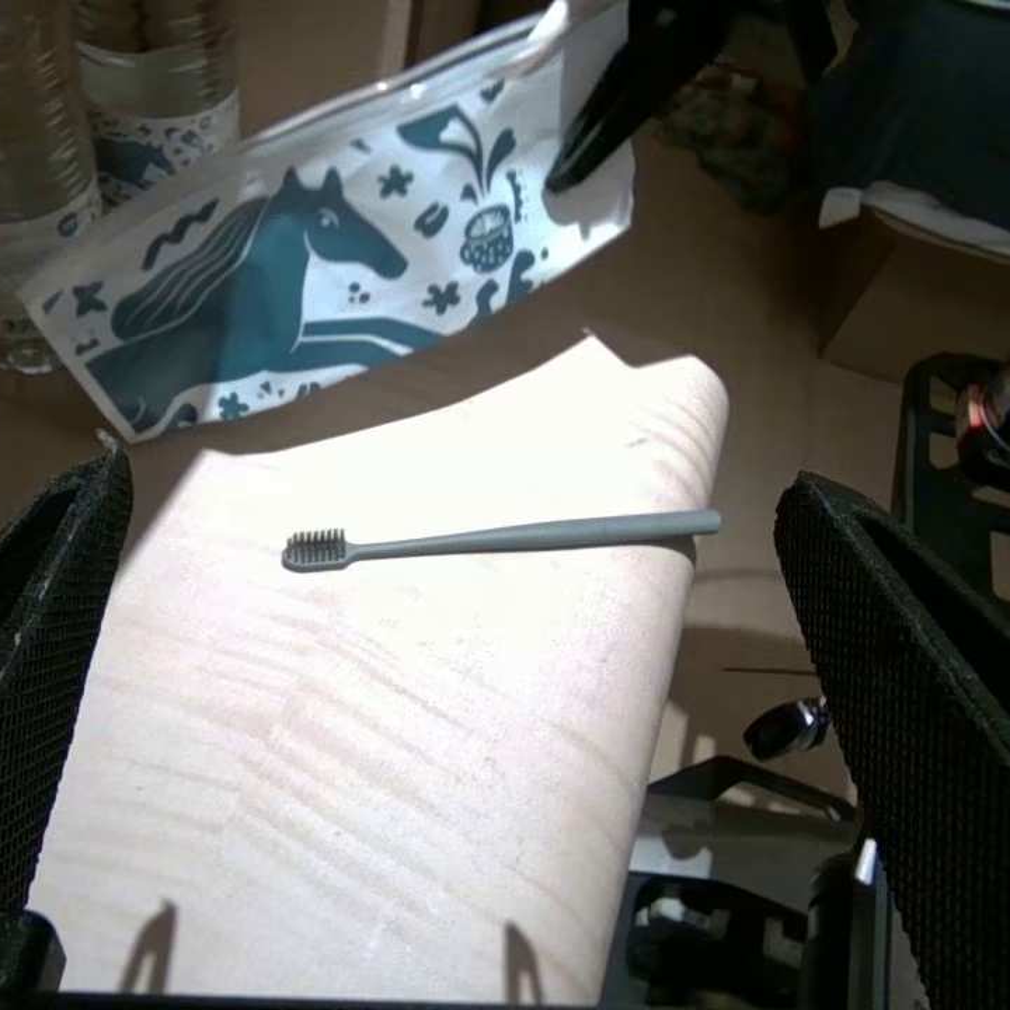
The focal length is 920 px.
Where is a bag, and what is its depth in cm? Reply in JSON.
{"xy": [365, 229], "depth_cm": 32.9}
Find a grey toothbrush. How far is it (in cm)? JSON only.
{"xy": [321, 551], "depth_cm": 35.4}
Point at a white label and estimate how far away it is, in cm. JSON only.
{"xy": [147, 149], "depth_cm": 39.1}
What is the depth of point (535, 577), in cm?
36.3
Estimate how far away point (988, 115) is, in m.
1.184
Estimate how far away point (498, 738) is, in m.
0.321
